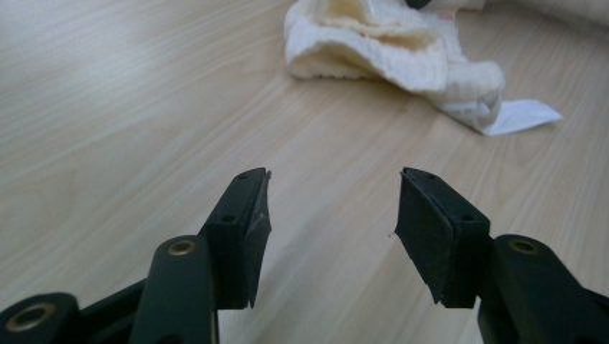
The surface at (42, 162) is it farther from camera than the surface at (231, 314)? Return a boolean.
True
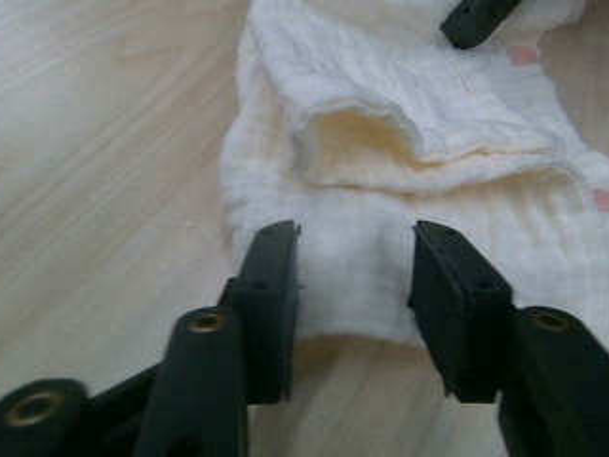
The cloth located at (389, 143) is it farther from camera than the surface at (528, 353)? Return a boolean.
True
